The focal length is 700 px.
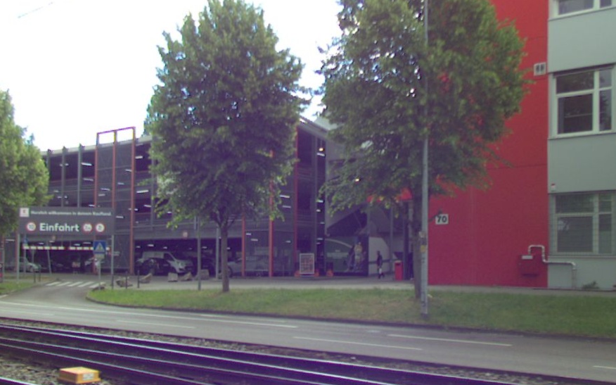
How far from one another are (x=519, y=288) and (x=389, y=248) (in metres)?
25.6

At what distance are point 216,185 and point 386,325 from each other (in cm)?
905

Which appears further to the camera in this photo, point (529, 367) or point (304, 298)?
point (304, 298)

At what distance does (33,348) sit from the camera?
1056 cm

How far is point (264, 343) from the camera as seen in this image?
43.4 feet

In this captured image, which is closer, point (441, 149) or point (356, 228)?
point (441, 149)

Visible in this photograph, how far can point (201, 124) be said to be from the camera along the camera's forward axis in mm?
27103

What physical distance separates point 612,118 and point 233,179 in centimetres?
1692

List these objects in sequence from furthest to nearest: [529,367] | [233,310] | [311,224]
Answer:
[311,224]
[233,310]
[529,367]

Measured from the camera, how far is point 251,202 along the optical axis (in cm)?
2716

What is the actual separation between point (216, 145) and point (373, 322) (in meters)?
9.14

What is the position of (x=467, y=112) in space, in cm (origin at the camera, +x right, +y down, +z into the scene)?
(471, -229, 2152)

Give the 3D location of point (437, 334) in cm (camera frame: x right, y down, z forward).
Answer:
(331, 358, 1827)

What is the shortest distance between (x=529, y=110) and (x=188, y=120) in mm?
13259

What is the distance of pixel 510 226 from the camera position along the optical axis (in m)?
28.3

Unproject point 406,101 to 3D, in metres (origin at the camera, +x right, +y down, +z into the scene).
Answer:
(2.85, -2.59, 21.03)

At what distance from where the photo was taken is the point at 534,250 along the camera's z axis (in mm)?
27676

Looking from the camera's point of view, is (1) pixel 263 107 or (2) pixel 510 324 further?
(1) pixel 263 107

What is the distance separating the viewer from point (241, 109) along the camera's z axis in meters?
26.6

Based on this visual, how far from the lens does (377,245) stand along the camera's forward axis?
50863mm

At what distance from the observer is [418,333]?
18401 mm

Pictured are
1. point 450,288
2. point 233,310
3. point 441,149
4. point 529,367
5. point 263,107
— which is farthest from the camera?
point 450,288

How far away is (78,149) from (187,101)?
36811 mm
